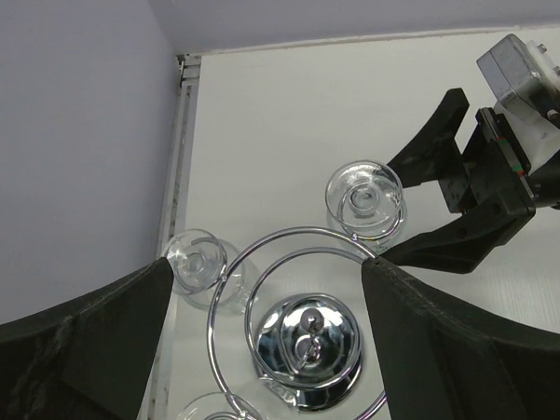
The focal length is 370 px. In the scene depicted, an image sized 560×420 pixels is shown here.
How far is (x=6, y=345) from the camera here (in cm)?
6.4

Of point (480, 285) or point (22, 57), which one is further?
point (480, 285)

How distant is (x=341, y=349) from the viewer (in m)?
0.46

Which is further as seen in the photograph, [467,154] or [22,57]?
[22,57]

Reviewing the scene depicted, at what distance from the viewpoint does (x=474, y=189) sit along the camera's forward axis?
286mm

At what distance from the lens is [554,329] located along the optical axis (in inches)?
17.93

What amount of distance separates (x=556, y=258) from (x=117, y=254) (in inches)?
23.28

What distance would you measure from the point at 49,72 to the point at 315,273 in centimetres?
39.5

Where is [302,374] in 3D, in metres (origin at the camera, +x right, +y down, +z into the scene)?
(0.028, 0.206, 0.449)

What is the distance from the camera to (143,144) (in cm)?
57.6

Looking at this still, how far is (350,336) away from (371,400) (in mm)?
81

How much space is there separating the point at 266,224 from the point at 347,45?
0.37m

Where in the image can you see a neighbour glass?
(195, 261)

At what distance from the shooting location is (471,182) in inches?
11.49

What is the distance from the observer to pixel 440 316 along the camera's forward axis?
82mm

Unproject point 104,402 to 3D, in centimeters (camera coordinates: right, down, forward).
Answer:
(-4.6, 5.0, 9.3)

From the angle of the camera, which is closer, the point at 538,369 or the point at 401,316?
the point at 538,369

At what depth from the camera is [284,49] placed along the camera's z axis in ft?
2.21
